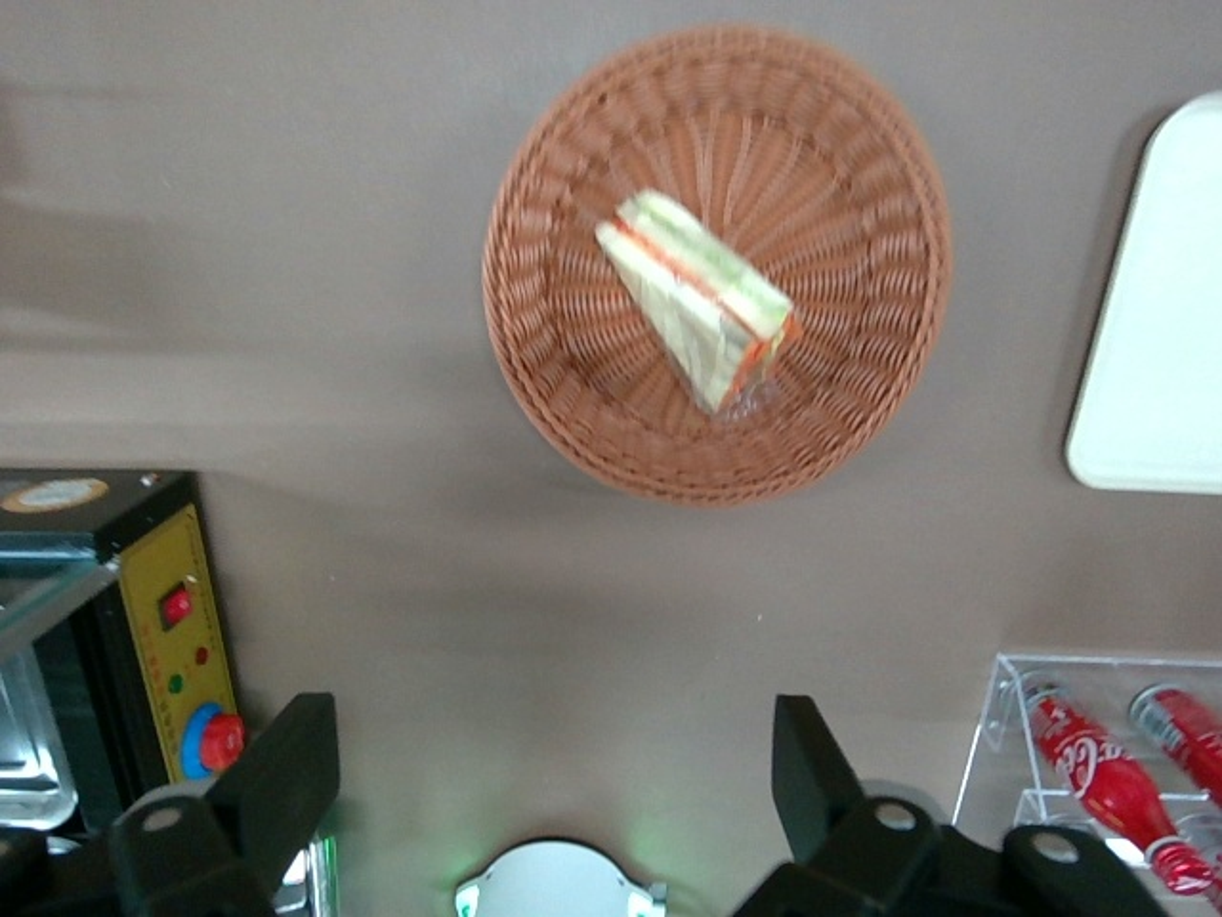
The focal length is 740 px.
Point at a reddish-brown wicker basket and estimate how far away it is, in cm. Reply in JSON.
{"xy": [760, 128], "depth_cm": 46.9}
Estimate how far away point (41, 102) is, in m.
0.481
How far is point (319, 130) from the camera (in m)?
0.485
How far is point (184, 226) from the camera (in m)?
0.505
